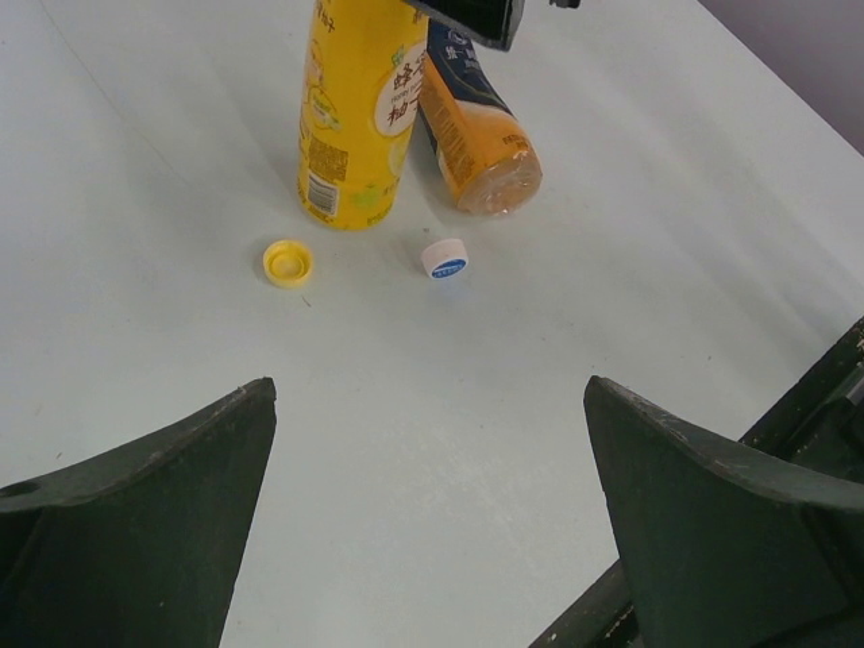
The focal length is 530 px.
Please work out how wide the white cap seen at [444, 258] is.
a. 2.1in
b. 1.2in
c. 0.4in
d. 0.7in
b.
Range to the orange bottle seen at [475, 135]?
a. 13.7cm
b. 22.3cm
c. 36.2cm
c.
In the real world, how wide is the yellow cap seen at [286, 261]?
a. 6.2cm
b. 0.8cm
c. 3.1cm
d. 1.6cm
c.
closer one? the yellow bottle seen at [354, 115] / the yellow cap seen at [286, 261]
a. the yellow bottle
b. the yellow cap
a.
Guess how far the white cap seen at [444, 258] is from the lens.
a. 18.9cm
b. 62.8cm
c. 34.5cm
c.
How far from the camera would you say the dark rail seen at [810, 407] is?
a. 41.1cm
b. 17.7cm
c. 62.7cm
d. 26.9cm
a.
